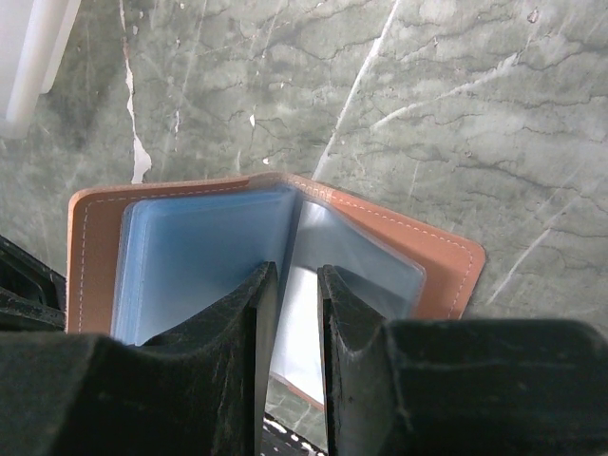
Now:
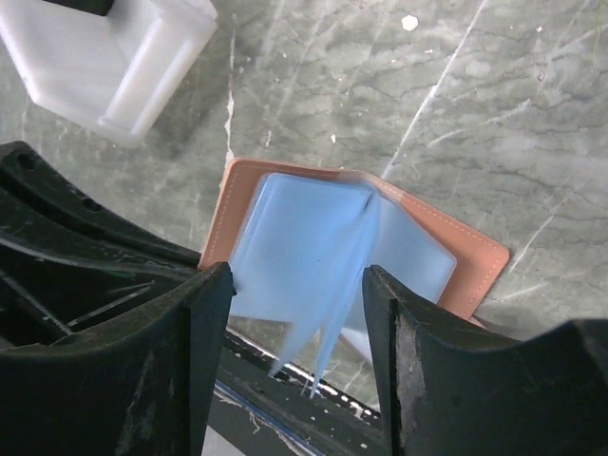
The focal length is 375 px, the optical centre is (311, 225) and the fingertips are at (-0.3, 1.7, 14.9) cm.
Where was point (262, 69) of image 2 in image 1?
[159, 28]
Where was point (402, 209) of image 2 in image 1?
[342, 217]
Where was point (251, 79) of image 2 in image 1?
[147, 42]
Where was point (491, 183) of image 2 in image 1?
[461, 182]
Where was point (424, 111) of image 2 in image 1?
[364, 78]
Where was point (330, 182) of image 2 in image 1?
[234, 197]
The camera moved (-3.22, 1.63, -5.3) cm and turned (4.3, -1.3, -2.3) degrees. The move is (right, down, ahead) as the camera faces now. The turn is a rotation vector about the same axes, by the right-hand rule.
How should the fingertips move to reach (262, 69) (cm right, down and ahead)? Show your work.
Same point in image 1: (159, 28)
Lens distortion: small
With the camera's turn undone = (159, 28) rotated by (-4.3, 1.3, 2.3) degrees = (181, 59)
Disparity in x = 181 - 262 = -81 px
Pixels from centre = 181 - 311 = -130 px
Depth = (focal length * move right - pixels from centre * move ahead) / disparity = (375 * (-3.22) - (-130) * (-5.3)) / (-81) = (-1207.5 - 689) / (-81) = -1896.5 / (-81) = 23.4 cm
Right of the camera = (x - centre x) * depth / focal length = (262 - 311) * 23.4 / 375 = -3.1 cm
Down from the camera = (y - centre y) * depth / focal length = (69 - 225) * 23.4 / 375 = -9.7 cm
From the fingertips = (right, down, depth) - fingertips = (-3.1, -9.7, 23.4) - (-0.3, 1.7, 14.9) = (-2.8, -11.4, 8.5) cm
Between the fingers? no
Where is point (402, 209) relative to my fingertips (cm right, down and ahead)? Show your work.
Same point in image 1: (342, 217)
Lens distortion: small
With the camera's turn undone = (342, 217) rotated by (-4.3, 1.3, 2.3) degrees = (350, 247)
Disparity in x = 350 - 402 = -52 px
Pixels from centre = 350 - 311 = 39 px
Depth = (focal length * move right - pixels from centre * move ahead) / disparity = (375 * (-3.22) - 39 * (-5.3)) / (-52) = (-1207.5 - (-206.7)) / (-52) = -1000.8 / (-52) = 19.2 cm
Right of the camera = (x - centre x) * depth / focal length = (402 - 311) * 19.2 / 375 = 4.7 cm
Down from the camera = (y - centre y) * depth / focal length = (209 - 225) * 19.2 / 375 = -0.8 cm
From the fingertips = (right, down, depth) - fingertips = (4.7, -0.8, 19.2) - (-0.3, 1.7, 14.9) = (5.0, -2.5, 4.3) cm
Between the fingers? no
